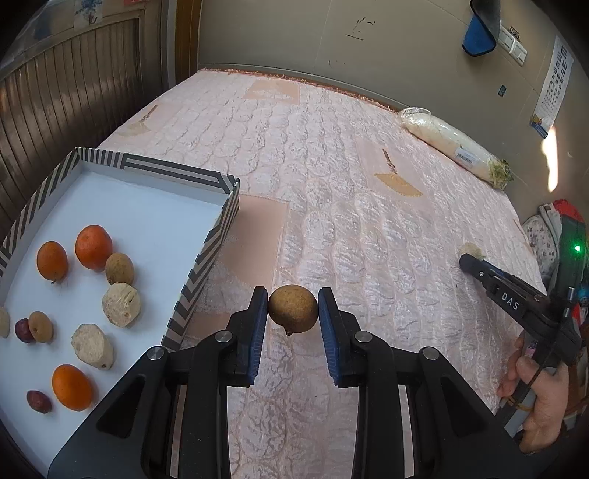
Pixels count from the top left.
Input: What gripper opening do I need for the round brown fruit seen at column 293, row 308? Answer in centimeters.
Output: about 3 cm
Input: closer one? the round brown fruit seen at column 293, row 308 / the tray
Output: the round brown fruit
